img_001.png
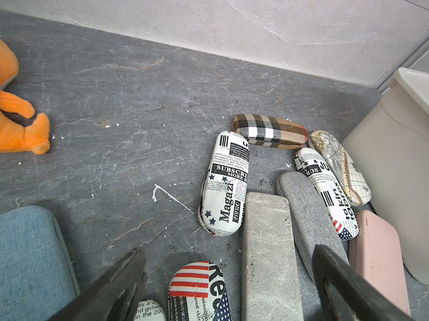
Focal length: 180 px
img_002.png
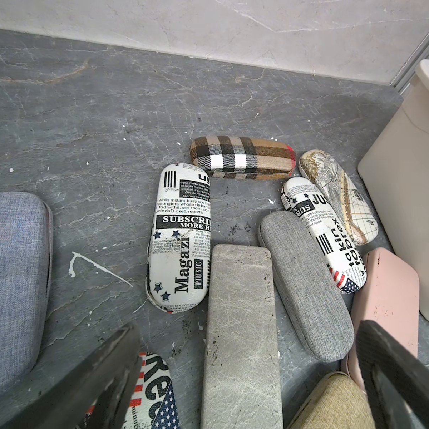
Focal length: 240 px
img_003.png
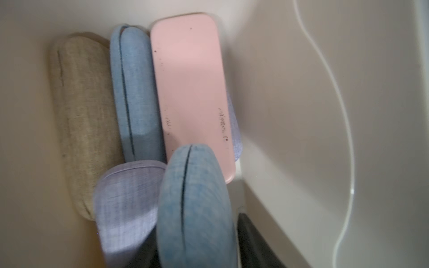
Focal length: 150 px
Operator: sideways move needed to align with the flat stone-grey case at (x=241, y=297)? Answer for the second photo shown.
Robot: 0.8 centimetres to the left.
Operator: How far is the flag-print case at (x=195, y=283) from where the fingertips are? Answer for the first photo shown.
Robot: It's 12.4 centimetres.
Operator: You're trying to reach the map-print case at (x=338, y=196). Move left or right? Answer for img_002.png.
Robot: Confirmed: right.
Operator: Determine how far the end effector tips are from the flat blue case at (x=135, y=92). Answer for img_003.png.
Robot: The gap is 11.4 centimetres.
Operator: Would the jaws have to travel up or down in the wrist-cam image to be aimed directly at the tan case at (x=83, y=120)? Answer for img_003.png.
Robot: Up, as the camera sees it.
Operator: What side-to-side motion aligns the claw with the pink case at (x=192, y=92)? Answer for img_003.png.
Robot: Around 1.5 centimetres to the left.
